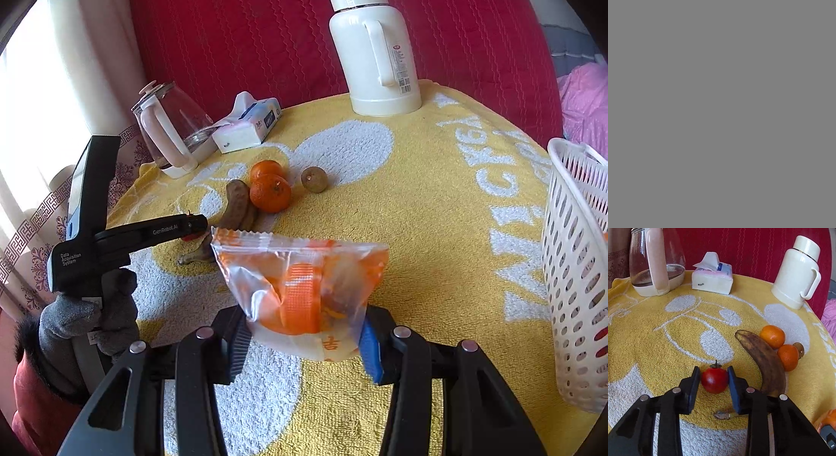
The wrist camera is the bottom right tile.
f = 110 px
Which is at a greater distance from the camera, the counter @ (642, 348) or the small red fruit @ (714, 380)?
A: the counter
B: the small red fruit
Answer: A: the counter
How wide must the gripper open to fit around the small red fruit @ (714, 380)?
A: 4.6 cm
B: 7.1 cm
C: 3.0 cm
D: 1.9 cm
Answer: C: 3.0 cm
